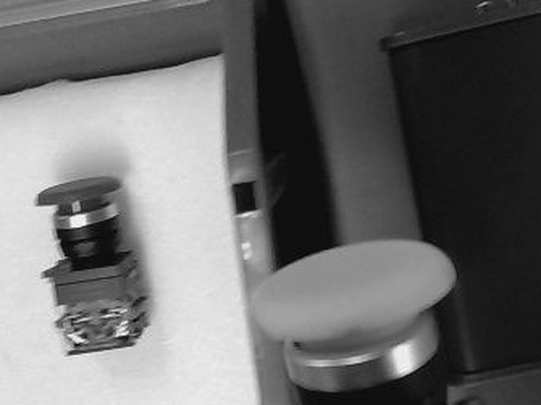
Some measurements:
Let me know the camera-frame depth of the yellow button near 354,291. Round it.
15 cm
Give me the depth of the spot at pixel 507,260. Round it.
33 cm
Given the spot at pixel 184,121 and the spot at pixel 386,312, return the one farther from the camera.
the spot at pixel 184,121
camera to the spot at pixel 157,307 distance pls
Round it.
39 cm
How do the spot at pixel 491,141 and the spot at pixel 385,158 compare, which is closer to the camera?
the spot at pixel 491,141
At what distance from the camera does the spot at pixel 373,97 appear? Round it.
39 cm
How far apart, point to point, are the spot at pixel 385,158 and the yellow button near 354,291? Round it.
25 cm
